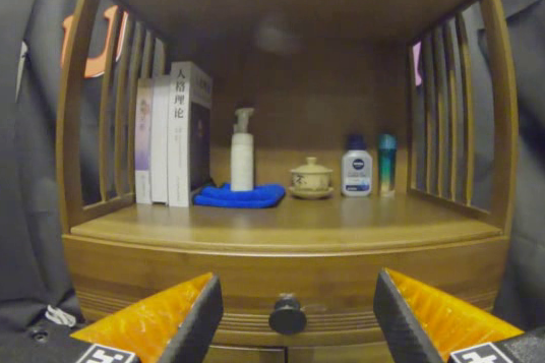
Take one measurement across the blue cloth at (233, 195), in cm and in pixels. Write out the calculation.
Physical span ≈ 14.5 cm
Edges: (197, 195), (283, 196)
Span in pixels = √((283 - 197)² + (196 - 195)²) = 86 px
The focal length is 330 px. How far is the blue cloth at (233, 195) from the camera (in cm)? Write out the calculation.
Distance = focal length × physical span / span in pixels = 330 × 14.5 / 86 = 55.6 cm
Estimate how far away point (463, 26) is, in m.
0.437
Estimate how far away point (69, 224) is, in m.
0.310
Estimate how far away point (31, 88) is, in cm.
90.9
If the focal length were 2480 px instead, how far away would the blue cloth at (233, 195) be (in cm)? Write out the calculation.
Distance = focal length × physical span / span in pixels = 2480 × 14.5 / 86 = 418.1 cm
